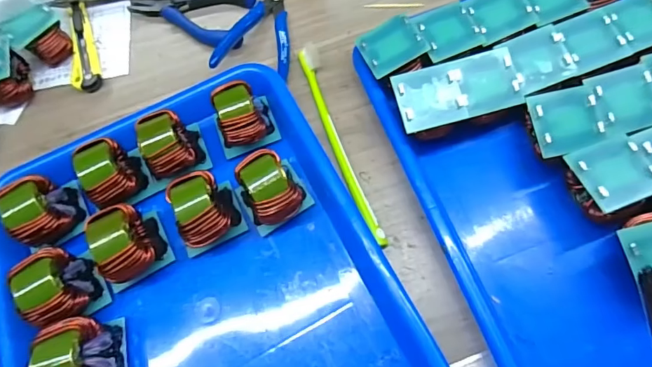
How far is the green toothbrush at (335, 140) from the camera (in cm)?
36.1
